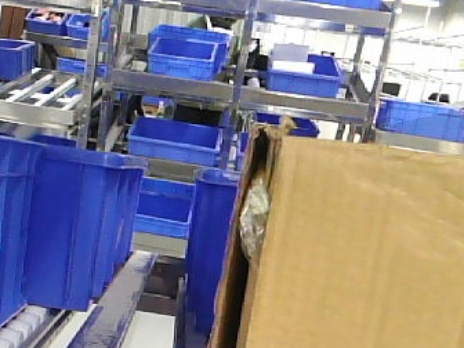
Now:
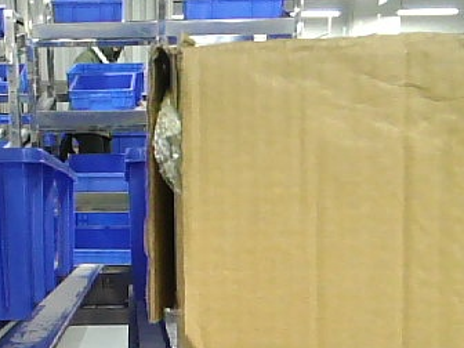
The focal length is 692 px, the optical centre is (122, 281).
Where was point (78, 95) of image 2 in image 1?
[156, 59]
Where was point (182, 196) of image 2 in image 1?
[258, 272]
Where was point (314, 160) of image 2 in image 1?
[387, 263]
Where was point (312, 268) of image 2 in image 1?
out of view
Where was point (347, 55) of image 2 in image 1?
[438, 172]
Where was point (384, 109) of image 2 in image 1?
[463, 229]
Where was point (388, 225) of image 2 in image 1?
[445, 336]
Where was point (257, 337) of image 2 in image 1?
out of view
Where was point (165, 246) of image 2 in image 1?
[232, 305]
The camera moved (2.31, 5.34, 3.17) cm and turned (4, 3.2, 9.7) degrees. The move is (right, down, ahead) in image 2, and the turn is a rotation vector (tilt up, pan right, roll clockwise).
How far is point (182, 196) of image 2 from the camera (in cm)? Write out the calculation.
In image 1: (258, 272)
Lens distortion: small
With the camera's turn undone = (258, 272) rotated by (-4, -3.2, -9.7) degrees = (219, 301)
Shift in y = 301 - 196 = 105 px
Pixels from centre = 301 - 281 = 20 px
Depth = (focal length * move down - pixels from centre * move ahead) / shift = (692 * 5.34 - 20 * 3.17) / 105 = (3695.28 - 63.4) / 105 = 3631.88 / 105 = 34.6 cm
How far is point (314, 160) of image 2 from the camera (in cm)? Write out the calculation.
In image 1: (387, 263)
Lens distortion: small
With the camera's turn undone = (387, 263) rotated by (-4, -3.2, -9.7) degrees = (341, 271)
Shift in y = 271 - 160 = 111 px
Pixels from centre = 271 - 281 = -10 px
Depth = (focal length * move down - pixels from centre * move ahead) / shift = (692 * 5.34 - (-10) * 3.17) / 111 = (3695.28 - (-31.7)) / 111 = 3726.98 / 111 = 33.6 cm
